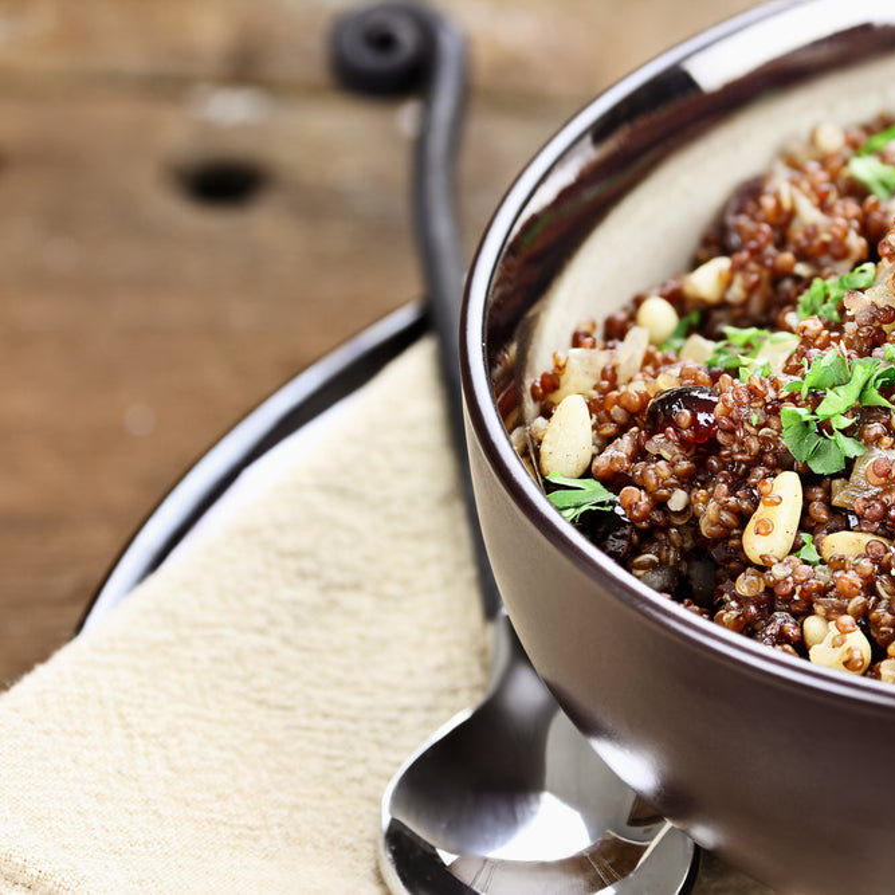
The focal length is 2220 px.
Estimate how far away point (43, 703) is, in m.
0.33
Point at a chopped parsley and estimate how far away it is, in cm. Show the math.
Position in the image: (835, 408)
Edges: (795, 456), (876, 357)
Size in the image = sqrt((876 - 795)^2 + (456 - 357)^2) = 128 px
Physical size ≈ 1.7 cm
Depth = focal length * physical size / size in the image = 2220 * 1.7 / 128 = 29.5 cm
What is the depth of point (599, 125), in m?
0.34
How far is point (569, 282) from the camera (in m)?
0.33
